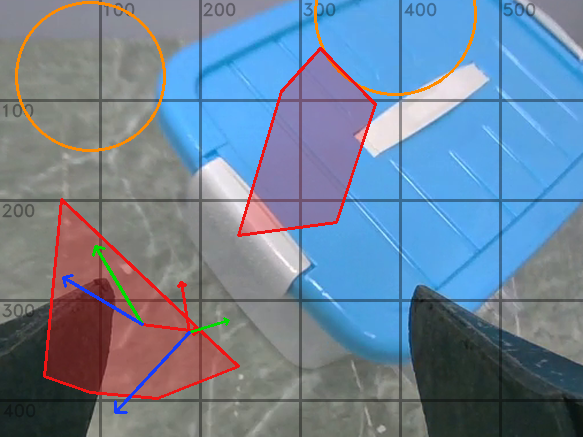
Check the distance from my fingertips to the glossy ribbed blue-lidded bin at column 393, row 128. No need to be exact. 21 centimetres
